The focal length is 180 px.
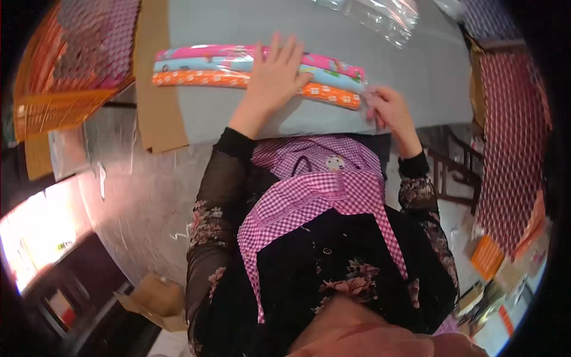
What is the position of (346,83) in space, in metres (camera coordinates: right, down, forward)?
(0.131, -0.179, 0.301)

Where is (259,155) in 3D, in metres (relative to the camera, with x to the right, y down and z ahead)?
(-0.041, -0.048, 0.409)

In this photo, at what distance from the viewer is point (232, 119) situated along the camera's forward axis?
302 millimetres

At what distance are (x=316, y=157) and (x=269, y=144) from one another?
0.117 metres

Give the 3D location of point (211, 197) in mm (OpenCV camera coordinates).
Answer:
(-116, 35, 307)

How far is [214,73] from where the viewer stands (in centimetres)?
31.0

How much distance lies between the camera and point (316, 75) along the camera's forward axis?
30.1cm

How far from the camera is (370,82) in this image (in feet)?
0.977

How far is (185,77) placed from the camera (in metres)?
0.315

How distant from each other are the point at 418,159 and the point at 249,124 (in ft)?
1.140

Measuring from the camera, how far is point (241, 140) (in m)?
0.306

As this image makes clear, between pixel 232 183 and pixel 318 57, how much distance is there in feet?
0.921

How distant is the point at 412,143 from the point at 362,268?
234mm

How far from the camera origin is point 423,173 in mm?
296

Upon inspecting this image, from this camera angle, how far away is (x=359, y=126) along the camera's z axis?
36.1 centimetres

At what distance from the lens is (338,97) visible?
31.2cm
